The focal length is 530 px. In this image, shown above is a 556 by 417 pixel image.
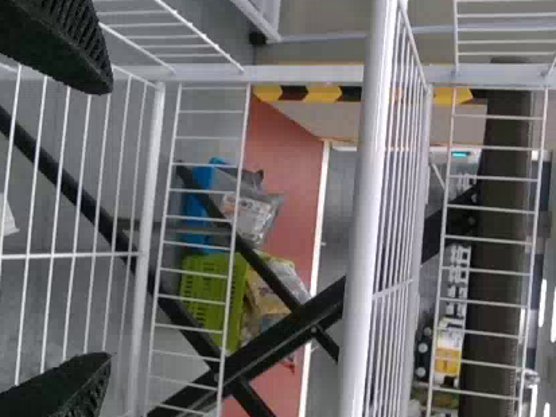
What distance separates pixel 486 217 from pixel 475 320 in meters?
0.088

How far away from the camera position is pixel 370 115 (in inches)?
8.66

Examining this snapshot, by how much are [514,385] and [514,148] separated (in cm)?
19.8

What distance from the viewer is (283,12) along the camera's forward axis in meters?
1.592

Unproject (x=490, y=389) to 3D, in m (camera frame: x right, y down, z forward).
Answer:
(0.176, 0.150, 0.419)

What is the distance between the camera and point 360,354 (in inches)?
8.52

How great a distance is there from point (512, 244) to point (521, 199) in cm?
3.8

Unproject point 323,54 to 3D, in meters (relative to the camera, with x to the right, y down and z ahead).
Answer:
(0.138, -0.455, 1.569)

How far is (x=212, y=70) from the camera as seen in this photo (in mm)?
501

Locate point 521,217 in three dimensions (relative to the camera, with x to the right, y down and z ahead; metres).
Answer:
(0.201, 0.007, 0.422)

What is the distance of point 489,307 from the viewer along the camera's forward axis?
428 mm

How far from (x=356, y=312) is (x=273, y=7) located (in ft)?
4.760

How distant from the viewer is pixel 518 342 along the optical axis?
421 mm

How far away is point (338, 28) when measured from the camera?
1544 mm

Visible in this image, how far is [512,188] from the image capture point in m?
0.426

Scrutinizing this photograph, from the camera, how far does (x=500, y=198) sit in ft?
1.415
